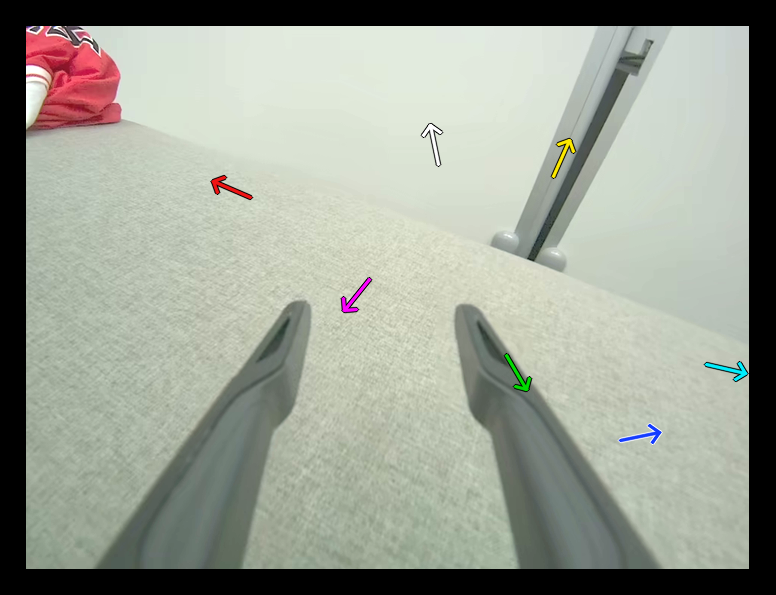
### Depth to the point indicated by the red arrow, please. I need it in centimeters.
28.2

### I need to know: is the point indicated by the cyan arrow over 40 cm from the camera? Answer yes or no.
no

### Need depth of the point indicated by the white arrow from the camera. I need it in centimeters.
51.1

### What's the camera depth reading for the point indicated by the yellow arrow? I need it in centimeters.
45.0

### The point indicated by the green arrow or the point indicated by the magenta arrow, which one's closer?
point indicated by the green arrow

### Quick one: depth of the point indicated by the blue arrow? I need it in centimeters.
15.6

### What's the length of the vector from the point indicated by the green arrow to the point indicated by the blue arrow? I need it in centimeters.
12.6

